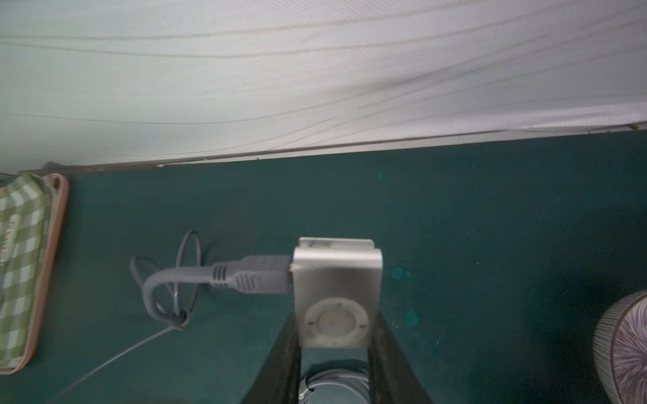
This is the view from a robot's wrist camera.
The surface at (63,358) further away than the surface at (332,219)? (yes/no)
Yes
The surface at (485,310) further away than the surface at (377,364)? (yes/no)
Yes
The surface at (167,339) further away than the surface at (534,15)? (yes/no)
Yes
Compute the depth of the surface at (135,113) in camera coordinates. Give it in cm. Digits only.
34.7
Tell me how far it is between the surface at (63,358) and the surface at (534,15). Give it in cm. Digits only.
68.3
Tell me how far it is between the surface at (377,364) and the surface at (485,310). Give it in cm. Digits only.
20.9
